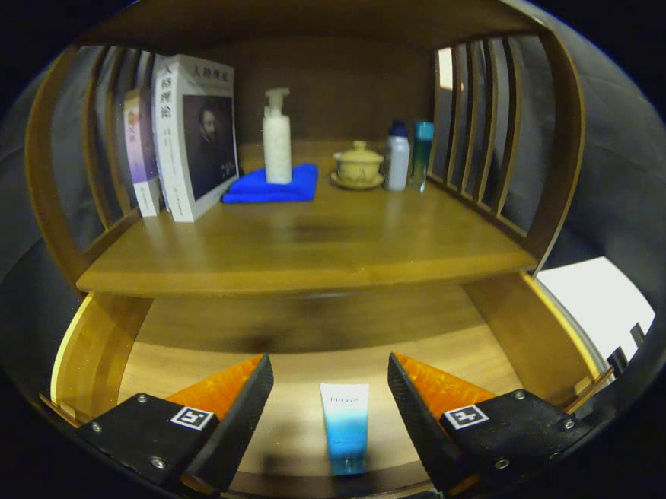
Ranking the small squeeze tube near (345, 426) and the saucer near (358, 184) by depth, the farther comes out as the saucer.
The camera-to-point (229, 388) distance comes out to 9.5 cm.
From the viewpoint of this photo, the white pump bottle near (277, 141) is 34.2 cm away.
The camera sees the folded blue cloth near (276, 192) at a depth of 34.5 cm.
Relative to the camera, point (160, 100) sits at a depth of 18.7 cm.
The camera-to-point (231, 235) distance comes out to 26.0 cm.
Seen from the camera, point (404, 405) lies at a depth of 9.7 cm.
